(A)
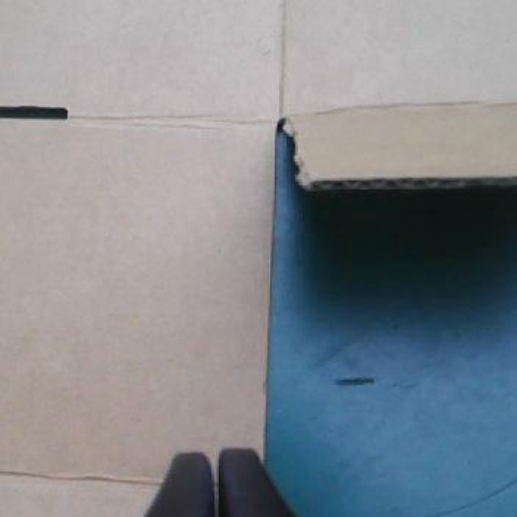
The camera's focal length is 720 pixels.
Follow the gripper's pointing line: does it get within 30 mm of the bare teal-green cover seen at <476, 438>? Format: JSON {"estimate": false}
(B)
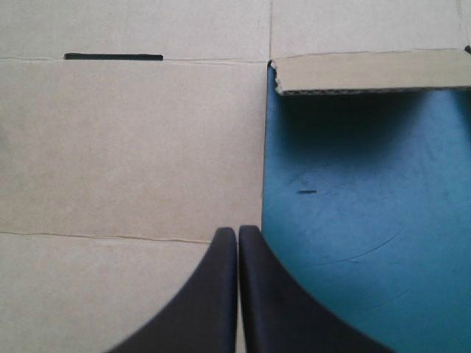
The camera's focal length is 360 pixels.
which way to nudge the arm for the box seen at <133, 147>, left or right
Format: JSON {"estimate": "left"}
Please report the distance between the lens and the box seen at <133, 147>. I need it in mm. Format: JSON {"estimate_mm": 197}
